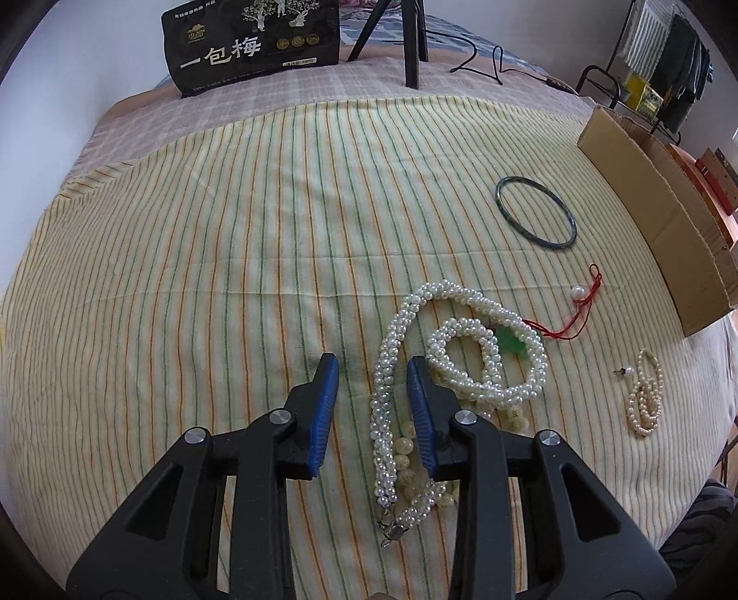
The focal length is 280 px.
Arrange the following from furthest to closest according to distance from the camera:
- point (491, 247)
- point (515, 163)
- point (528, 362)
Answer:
point (515, 163) > point (491, 247) > point (528, 362)

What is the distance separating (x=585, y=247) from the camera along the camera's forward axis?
0.526 feet

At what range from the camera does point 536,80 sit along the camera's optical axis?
366 mm

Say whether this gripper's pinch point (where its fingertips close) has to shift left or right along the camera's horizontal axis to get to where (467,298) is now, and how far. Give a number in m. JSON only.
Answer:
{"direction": "right", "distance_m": 0.047}

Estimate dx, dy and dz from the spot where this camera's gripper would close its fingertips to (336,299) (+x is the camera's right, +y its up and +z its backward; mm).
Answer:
(-16, 31, -2)

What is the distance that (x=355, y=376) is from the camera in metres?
0.117

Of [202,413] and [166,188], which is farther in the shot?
[166,188]

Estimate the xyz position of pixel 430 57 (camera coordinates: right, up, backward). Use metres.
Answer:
(0.098, 0.379, -0.338)

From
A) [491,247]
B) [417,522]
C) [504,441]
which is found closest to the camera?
[504,441]

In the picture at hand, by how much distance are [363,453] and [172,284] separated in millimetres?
130

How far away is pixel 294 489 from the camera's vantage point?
93 mm

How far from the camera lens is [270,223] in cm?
15.1

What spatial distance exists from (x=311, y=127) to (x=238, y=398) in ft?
0.663

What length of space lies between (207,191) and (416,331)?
16.1 cm

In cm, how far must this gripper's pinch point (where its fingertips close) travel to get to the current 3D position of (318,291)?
4.2

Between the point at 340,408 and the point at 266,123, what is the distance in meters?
0.228

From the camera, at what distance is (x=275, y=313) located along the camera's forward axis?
0.417 ft

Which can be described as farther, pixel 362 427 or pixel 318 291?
pixel 318 291

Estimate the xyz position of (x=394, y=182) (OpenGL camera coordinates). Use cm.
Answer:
(1.5, 7.0, -17.2)

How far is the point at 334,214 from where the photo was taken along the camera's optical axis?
156mm

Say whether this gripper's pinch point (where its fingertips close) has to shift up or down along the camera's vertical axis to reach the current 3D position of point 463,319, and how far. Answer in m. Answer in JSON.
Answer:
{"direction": "up", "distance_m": 0.022}

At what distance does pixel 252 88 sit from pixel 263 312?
292 mm

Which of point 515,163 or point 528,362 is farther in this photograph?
point 515,163

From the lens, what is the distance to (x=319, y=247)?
145mm

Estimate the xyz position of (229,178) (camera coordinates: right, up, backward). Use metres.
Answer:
(-0.097, 0.078, -0.168)

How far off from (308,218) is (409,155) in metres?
0.091

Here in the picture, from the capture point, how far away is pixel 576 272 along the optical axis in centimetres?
14.9
